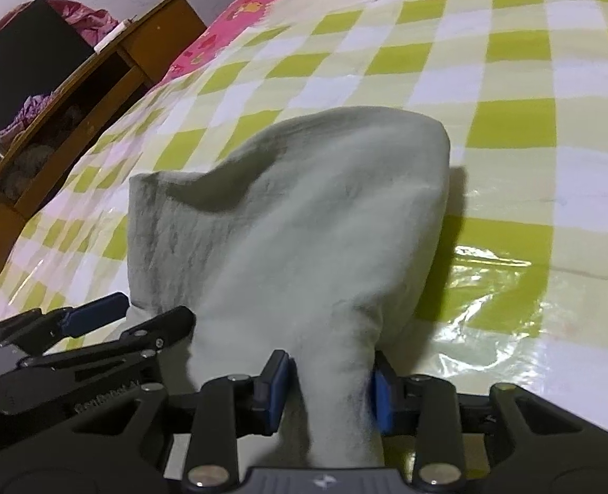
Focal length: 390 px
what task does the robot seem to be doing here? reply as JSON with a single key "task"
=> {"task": "handling a piece of cloth, possibly folding or moving it"}
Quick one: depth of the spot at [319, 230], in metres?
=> It's 0.168 meters away.
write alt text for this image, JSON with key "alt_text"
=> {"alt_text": "Black gripper fingers at a piece of grey fabric lying on a glossy green-and-white checked sheet, with wooden furniture in the background"}
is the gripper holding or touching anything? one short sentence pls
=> Yes, its fingers are closed around part of a grey cloth.
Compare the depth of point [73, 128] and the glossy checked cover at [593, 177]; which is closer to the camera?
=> The closer one is the glossy checked cover at [593, 177].
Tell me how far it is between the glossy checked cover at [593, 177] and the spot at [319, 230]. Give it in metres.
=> They're about 0.141 meters apart.
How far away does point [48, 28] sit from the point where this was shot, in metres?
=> Approximately 1.167 meters.
